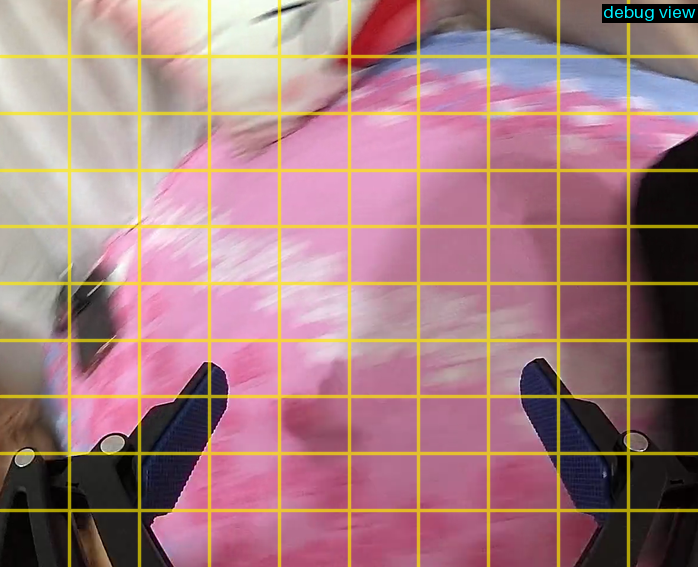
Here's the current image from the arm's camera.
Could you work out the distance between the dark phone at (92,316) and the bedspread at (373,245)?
33.9 centimetres

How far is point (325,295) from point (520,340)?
13.9 centimetres

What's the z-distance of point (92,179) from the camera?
38.2 centimetres

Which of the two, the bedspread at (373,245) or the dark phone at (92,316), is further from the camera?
the dark phone

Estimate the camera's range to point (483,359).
20.6 centimetres

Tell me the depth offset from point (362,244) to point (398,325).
-4.5 centimetres

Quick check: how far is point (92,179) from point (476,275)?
46.9 centimetres

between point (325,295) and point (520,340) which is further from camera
point (325,295)

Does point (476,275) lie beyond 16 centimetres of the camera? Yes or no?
yes

